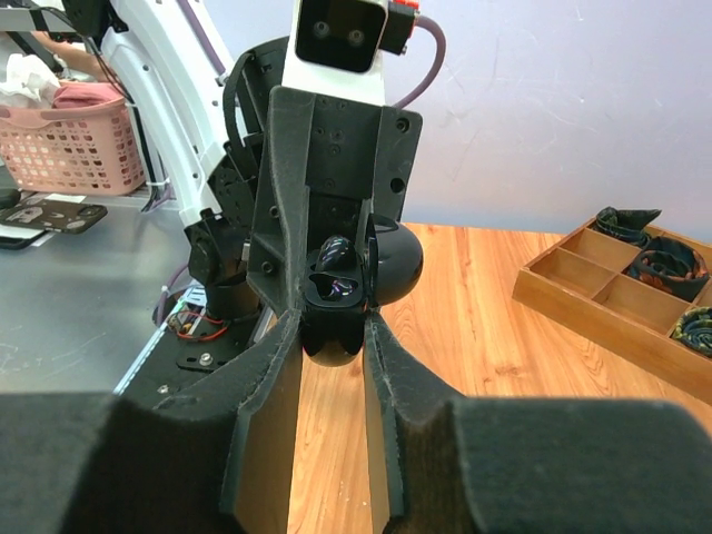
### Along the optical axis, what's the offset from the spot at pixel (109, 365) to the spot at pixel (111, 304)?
8.2 cm

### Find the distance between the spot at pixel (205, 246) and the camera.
44.0 cm

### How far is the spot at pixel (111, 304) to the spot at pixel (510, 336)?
50.2 cm

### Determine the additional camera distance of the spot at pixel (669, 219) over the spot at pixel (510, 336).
19.7 cm

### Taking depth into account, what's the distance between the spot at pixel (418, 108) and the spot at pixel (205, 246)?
41.2 cm

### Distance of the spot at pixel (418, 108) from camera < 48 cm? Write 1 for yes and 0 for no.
0

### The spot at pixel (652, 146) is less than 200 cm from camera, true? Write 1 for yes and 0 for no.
1

